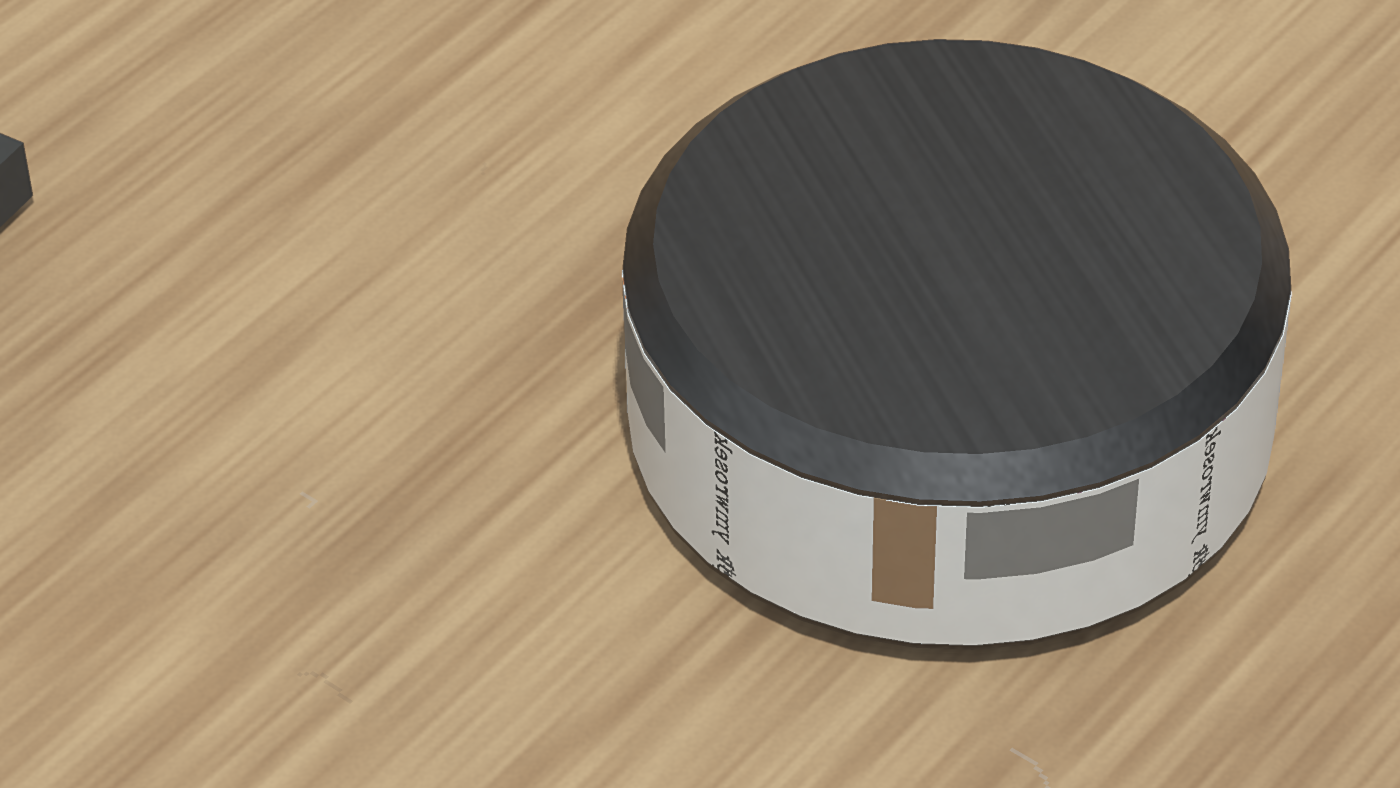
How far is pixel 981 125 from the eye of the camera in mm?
524

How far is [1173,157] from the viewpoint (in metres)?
0.519

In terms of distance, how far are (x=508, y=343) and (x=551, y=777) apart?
0.077 m

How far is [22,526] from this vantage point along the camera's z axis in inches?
20.65

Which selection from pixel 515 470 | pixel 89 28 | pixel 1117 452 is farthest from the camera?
pixel 89 28

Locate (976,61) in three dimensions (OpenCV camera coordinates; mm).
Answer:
(37, -44, 533)

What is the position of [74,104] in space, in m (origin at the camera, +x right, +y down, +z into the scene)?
(-0.091, -0.042, 0.583)

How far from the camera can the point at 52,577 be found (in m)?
0.518

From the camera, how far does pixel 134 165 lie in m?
0.574

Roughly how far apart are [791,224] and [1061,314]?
0.037 meters

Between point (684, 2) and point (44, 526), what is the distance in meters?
0.134

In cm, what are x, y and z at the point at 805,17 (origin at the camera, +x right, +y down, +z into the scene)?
(1.6, -5.6, 59.5)

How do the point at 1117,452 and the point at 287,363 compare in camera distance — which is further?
the point at 287,363

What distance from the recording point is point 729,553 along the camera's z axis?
506mm

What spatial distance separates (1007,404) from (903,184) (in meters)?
0.041

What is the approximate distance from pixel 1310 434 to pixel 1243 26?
8.4 cm

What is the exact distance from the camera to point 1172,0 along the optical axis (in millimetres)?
596

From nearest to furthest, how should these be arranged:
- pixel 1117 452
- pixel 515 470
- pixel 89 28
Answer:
1. pixel 1117 452
2. pixel 515 470
3. pixel 89 28

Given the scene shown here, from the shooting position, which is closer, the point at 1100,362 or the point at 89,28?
the point at 1100,362

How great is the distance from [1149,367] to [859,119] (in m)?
0.058

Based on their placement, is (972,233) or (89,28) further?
(89,28)

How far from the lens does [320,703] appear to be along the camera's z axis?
0.502 m

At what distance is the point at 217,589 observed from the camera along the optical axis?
516 mm
